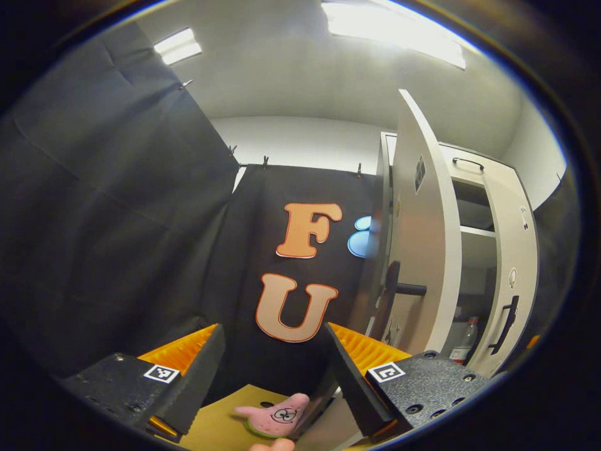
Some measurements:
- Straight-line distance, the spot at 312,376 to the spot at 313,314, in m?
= 0.355
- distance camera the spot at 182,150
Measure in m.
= 0.612
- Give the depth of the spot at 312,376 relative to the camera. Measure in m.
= 0.641
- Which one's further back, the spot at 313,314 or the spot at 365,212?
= spot at 365,212
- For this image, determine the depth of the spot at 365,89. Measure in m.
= 1.384
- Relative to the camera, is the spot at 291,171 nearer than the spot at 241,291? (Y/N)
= N.
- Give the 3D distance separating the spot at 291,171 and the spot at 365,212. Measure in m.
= 0.466
